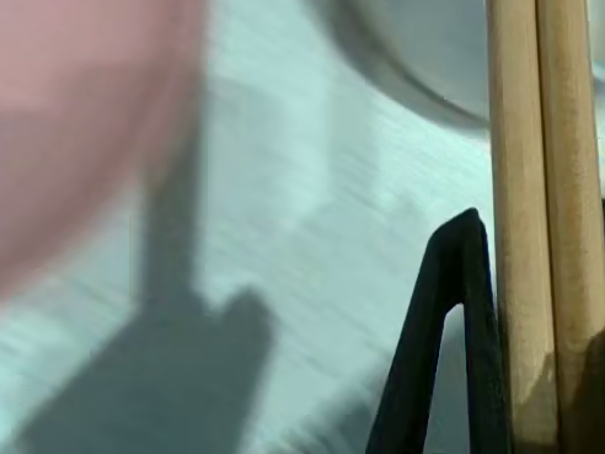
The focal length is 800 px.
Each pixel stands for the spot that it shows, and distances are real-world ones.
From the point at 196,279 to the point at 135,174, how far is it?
0.033 metres

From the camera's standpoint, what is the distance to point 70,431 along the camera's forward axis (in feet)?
0.642

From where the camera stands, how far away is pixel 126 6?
0.219 m

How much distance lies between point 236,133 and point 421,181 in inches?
2.33

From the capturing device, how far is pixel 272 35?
0.253m

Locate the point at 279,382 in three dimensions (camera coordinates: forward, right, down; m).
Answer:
(0.216, -0.006, 0.041)

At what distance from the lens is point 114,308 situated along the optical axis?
0.680ft

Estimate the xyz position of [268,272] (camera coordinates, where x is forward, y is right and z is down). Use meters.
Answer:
(0.226, -0.009, 0.012)

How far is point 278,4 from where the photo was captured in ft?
0.845

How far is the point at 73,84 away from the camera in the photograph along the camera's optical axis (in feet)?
0.696

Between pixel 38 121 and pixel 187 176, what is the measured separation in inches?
1.47

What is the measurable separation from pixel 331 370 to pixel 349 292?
0.95 inches

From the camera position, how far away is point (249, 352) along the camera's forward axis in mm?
216

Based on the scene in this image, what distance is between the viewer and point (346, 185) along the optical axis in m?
0.245

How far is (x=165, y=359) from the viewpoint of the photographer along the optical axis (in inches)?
8.19

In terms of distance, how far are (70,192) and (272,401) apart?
70mm

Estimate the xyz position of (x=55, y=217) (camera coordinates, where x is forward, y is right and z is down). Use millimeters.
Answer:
(198, -54, -2)

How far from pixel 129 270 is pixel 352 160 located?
0.244 ft
